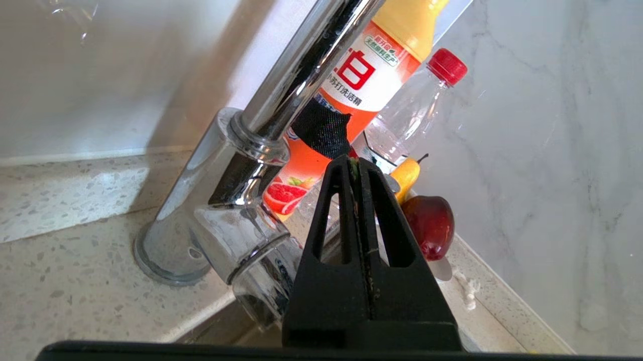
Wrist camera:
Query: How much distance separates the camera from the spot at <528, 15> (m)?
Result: It's about 0.403 metres away.
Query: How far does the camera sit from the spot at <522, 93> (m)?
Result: Maybe 0.425 metres.
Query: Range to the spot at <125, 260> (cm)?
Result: The depth is 19.2 centimetres.
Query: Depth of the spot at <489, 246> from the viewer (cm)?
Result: Maybe 48.4 centimetres.
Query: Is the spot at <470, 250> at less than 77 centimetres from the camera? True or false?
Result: true
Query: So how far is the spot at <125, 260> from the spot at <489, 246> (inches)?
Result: 18.6 inches or so.
